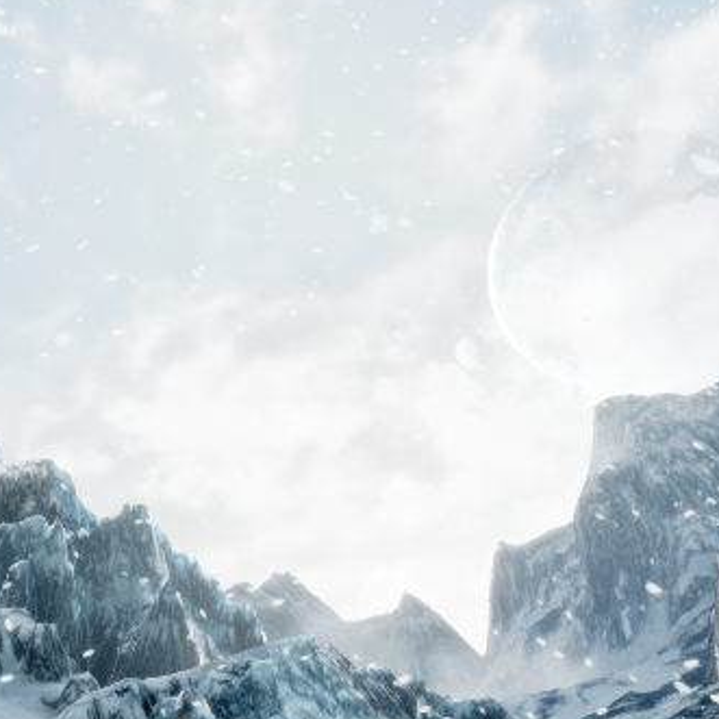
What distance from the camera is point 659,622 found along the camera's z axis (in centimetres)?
7675

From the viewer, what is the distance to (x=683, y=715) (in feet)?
92.8

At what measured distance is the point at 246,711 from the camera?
12.3 meters

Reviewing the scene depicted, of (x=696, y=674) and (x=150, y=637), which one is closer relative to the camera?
(x=150, y=637)

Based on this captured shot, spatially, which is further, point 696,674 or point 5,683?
point 696,674

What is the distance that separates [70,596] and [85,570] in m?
1.83

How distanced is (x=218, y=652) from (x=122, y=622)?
4741mm

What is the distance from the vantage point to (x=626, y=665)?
7750 cm

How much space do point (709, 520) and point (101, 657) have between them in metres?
72.5

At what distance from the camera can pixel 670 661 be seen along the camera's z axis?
60832mm

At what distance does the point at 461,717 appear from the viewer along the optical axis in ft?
47.7

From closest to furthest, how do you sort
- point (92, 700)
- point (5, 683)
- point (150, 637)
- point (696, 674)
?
point (92, 700)
point (5, 683)
point (150, 637)
point (696, 674)

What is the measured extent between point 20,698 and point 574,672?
76919 mm

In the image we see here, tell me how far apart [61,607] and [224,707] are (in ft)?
54.4

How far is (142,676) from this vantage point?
78.9 ft

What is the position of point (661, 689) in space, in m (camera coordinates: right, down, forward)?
(20.77, 22.62, 53.01)

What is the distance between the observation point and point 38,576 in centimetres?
2675

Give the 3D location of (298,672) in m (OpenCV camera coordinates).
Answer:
(-1.19, 5.57, 13.26)

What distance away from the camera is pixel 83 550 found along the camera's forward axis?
29174 millimetres

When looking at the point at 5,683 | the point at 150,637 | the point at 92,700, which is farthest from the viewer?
the point at 150,637

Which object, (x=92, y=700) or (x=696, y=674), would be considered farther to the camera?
(x=696, y=674)

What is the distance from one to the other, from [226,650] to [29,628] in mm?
9433

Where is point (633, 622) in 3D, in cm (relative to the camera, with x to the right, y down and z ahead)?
(2897, 2761, 8061)
